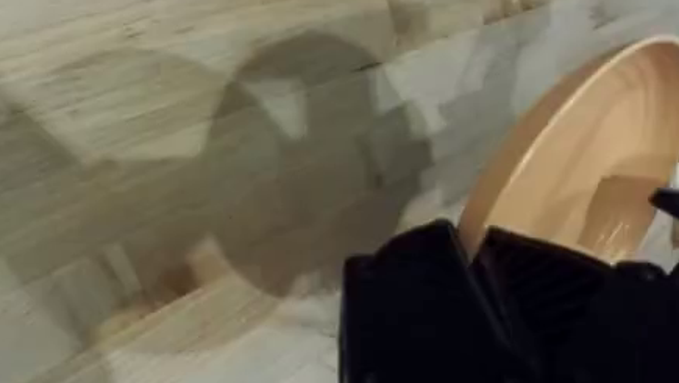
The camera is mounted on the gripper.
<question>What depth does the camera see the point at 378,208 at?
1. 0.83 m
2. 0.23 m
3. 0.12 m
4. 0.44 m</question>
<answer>4</answer>
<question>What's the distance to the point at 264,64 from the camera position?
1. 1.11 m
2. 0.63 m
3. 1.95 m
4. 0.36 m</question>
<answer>4</answer>
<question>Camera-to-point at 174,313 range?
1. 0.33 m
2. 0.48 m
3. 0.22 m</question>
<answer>1</answer>
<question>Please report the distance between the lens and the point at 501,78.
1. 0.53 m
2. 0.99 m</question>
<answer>1</answer>
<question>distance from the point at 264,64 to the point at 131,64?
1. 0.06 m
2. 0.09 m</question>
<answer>2</answer>
